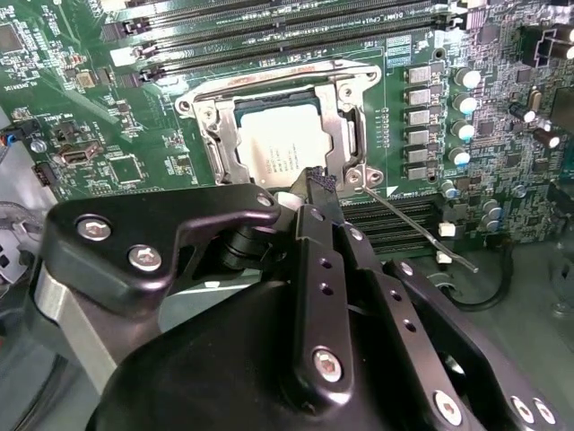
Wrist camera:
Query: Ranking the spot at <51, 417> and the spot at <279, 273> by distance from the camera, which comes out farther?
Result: The spot at <51, 417>.
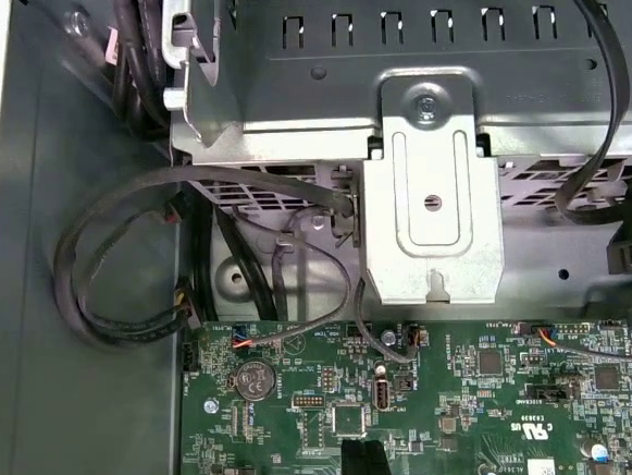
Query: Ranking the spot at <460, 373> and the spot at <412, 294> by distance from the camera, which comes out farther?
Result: The spot at <460, 373>.
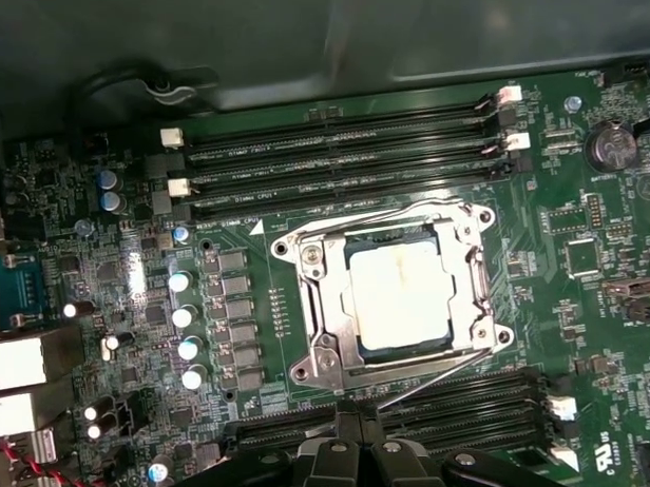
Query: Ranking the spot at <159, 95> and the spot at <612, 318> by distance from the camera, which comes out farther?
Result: The spot at <612, 318>.
